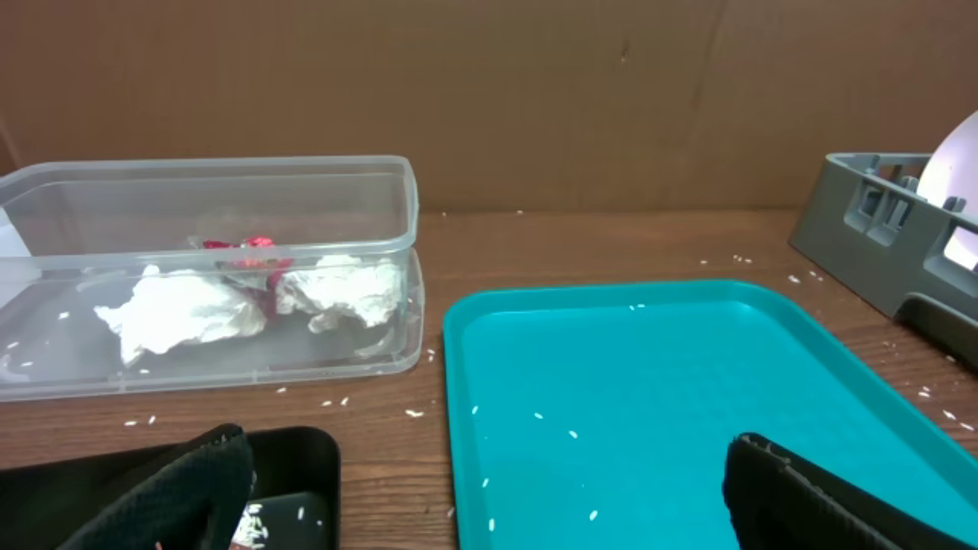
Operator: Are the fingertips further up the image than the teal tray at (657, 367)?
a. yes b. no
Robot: b.
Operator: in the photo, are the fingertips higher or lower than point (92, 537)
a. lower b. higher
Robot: b.
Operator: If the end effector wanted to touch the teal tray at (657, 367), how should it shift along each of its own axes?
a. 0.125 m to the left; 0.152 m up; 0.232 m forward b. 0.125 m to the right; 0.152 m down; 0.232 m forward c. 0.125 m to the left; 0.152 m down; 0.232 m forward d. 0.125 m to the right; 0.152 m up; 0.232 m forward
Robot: b.
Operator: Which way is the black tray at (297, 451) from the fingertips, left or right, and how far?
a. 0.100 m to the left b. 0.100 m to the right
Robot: a.
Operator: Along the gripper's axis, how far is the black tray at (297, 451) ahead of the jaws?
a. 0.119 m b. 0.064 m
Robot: a.
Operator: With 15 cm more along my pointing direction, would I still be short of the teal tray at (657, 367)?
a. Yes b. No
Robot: a.
